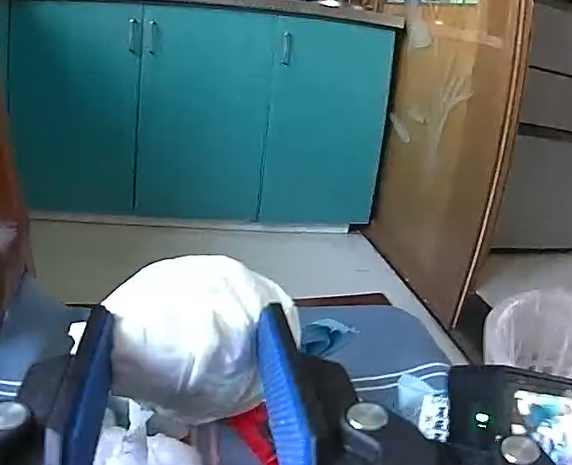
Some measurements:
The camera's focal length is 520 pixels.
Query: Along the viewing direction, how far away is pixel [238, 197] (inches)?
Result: 69.1
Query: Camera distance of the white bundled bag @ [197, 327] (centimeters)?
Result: 11.5
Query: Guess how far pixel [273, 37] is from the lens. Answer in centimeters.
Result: 156.6
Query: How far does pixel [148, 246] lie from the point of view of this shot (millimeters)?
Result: 1590
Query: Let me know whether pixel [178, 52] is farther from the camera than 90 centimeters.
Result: Yes
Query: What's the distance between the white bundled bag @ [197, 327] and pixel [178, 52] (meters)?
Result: 1.538
